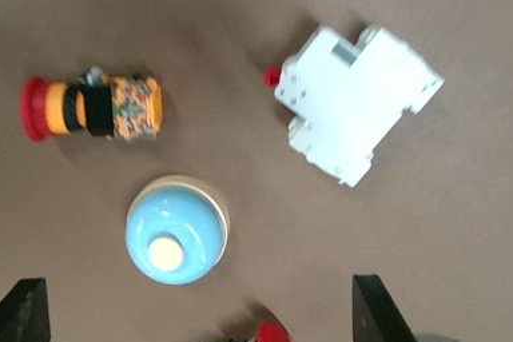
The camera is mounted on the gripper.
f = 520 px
Input: Which side edge of the image, left or right, would the white circuit breaker near (348, 91) reach first if pushed sideways along the shortest route out?
Output: right
Input: Which way should I slide the crop box to centre the white circuit breaker near (348, 91), left or right?
Output: right
